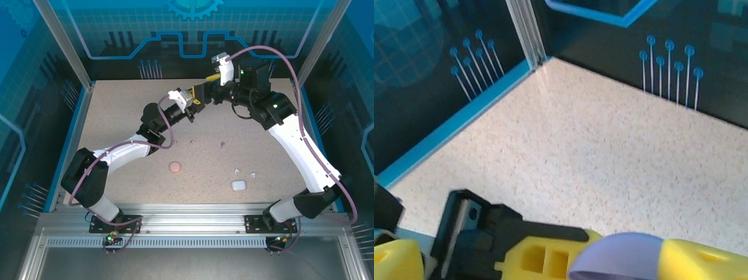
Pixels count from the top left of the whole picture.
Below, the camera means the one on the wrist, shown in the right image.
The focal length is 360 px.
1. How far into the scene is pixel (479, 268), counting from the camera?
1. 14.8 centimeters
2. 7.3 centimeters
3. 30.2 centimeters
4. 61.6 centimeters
1. 14.8 centimeters
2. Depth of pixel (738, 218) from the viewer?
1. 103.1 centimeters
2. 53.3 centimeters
2. 53.3 centimeters
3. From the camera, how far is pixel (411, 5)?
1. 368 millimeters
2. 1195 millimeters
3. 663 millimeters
3. 663 millimeters
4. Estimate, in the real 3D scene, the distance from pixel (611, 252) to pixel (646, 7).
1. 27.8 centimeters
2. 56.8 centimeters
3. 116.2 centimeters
2. 56.8 centimeters
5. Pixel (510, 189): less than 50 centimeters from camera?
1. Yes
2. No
2. No
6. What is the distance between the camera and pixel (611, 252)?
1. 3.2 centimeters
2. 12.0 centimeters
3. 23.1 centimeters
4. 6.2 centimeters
2. 12.0 centimeters
